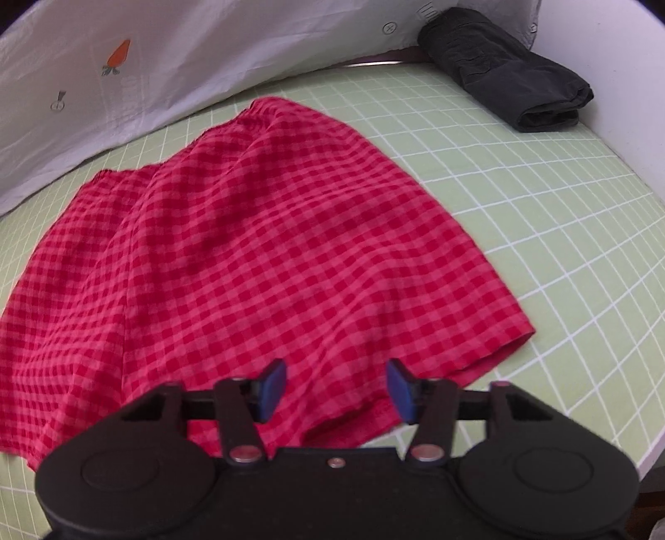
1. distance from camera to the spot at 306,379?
around 17.7 centimetres
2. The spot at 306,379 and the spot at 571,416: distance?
around 18.6 centimetres
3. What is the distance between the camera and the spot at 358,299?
around 19.6 centimetres
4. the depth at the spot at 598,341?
around 18.4 centimetres
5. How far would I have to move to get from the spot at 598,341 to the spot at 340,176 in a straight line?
around 26.6 centimetres
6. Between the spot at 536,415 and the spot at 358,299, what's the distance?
around 13.8 centimetres
